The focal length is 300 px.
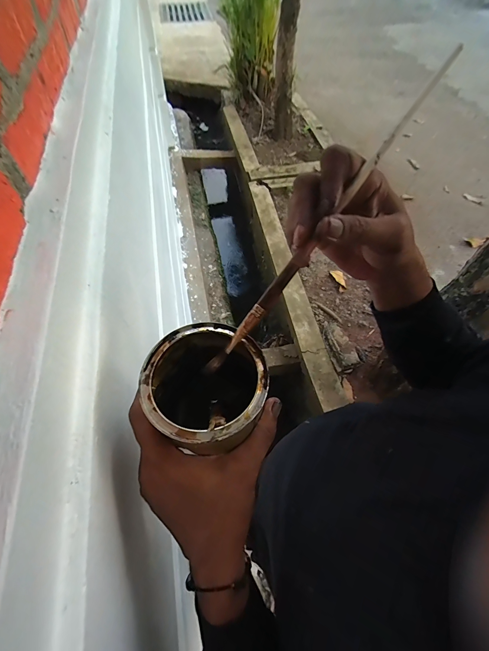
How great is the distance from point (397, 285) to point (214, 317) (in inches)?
64.52

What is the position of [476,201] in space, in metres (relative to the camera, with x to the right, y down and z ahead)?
(1.686, -0.900, 2.155)

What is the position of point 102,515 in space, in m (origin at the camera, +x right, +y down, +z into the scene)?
(-0.103, 0.138, 0.215)

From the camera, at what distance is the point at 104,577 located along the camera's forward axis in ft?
0.668

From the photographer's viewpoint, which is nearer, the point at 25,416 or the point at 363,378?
the point at 25,416

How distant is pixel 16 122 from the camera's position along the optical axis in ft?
0.844

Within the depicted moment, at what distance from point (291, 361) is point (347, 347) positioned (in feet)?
1.023

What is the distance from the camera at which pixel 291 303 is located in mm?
1656

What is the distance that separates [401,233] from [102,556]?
1.070 ft

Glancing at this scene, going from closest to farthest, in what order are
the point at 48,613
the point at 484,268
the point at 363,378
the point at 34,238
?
the point at 48,613 → the point at 34,238 → the point at 484,268 → the point at 363,378

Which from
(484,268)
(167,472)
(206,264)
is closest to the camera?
(167,472)

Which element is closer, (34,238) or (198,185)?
(34,238)

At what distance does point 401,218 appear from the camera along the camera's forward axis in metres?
0.239

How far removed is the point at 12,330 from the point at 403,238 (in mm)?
299

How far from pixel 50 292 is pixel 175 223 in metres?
1.970

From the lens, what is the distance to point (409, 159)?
2325mm

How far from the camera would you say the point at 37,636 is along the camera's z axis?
15.4 centimetres

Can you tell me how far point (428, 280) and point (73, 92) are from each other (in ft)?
1.696

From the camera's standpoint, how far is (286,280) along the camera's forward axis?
0.796 feet

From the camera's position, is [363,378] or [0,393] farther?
[363,378]

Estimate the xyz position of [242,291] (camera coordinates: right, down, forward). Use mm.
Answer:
(-17, -285, 2516)

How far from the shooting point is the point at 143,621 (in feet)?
0.853

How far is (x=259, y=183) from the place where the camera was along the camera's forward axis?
2.143 m
